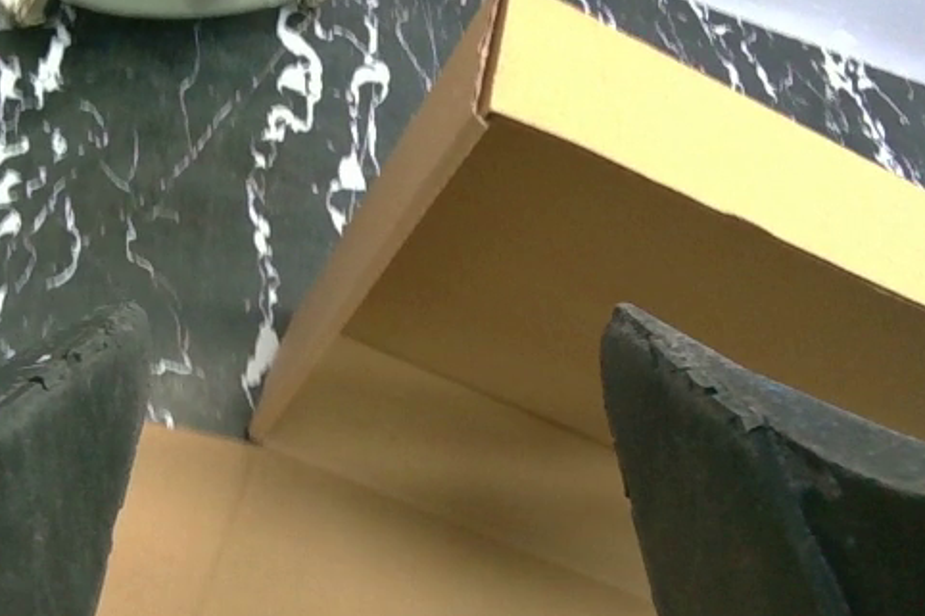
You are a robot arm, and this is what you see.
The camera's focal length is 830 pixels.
Question: how far the box at pixel (398, 540) from gripper fingers
I need it in centimetres. Just the number.
Answer: 19.0

